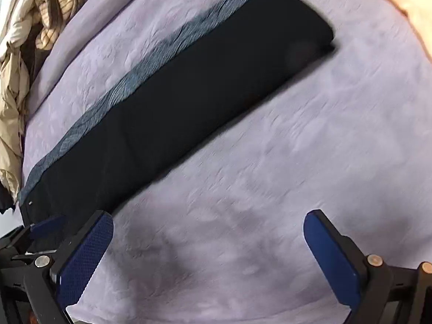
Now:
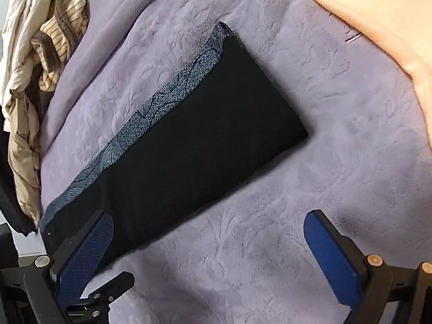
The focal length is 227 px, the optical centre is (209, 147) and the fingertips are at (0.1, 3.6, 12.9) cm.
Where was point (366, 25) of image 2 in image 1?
out of view
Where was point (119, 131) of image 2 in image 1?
[137, 64]
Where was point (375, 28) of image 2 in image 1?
out of view
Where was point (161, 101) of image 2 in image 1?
[191, 29]
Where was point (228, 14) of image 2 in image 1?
out of view
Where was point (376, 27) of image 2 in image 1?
out of view
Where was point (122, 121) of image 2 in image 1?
[140, 56]
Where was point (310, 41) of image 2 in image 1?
out of view
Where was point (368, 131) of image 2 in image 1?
[382, 43]
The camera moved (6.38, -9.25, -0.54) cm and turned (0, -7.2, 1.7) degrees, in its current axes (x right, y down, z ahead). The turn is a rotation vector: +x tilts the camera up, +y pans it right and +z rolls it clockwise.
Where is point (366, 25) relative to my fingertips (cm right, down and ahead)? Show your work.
In image 1: out of view, so can't triangulate
Depth ~ 13.2 cm
Right of the camera ~ 12.7 cm
Down from the camera ~ -9.9 cm
From the fingertips = (right, down, depth) - fingertips = (12.7, -9.9, 13.2) - (0.1, 3.6, 12.9) = (12.6, -13.5, 0.3) cm
Between the fingers? no
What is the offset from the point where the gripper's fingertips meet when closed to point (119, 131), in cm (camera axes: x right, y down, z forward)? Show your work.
In image 1: (137, 64)
Lens distortion: too large to triangulate
Depth ~ 31.3 cm
Right of the camera ~ -13.2 cm
Down from the camera ~ -2.3 cm
From the fingertips = (right, down, depth) - fingertips = (-13.2, -2.3, 31.3) - (0.1, 3.6, 12.9) = (-13.3, -5.9, 18.4) cm
Between the fingers? no
